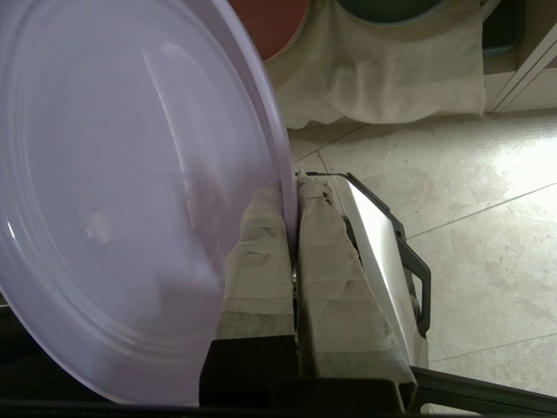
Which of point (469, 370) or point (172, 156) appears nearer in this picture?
point (172, 156)

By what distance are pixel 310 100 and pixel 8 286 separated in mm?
524

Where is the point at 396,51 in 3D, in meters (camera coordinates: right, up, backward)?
(0.168, 0.225, -0.545)

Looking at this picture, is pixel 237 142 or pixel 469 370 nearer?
pixel 237 142

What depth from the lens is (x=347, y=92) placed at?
2.015 feet

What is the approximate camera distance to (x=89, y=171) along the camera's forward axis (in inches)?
7.20

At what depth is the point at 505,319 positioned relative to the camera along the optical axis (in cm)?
92.8

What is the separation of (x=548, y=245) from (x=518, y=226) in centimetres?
7.2

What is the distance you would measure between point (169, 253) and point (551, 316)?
3.330 ft

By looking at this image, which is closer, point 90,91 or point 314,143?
point 90,91

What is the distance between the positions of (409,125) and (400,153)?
74 millimetres

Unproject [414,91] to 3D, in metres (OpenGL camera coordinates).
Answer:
(0.219, 0.190, -0.617)

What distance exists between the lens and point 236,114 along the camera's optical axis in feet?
0.46

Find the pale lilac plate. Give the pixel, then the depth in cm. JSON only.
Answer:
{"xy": [107, 192], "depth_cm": 18.4}

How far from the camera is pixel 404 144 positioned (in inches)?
39.20

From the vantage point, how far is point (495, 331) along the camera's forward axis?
0.94 metres

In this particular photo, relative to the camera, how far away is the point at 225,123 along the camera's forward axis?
14.5 centimetres

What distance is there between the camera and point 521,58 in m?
0.52
